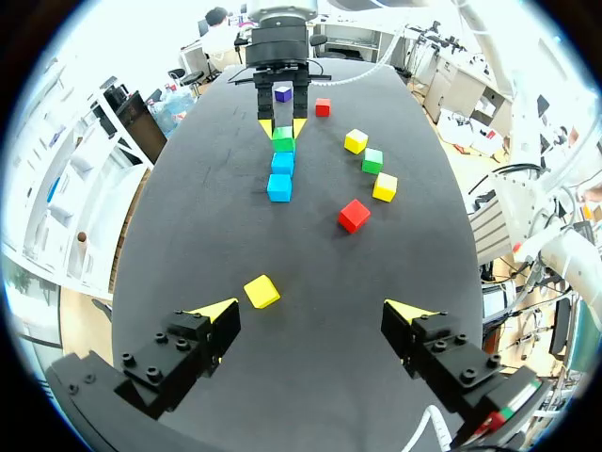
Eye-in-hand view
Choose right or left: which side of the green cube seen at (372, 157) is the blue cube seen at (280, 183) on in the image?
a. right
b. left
b.
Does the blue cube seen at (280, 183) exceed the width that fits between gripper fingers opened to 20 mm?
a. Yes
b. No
a.
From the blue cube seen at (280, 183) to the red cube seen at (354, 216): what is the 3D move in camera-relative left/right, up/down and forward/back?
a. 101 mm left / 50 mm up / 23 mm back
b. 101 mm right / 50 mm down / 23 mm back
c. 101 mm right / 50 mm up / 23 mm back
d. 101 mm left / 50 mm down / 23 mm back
b.
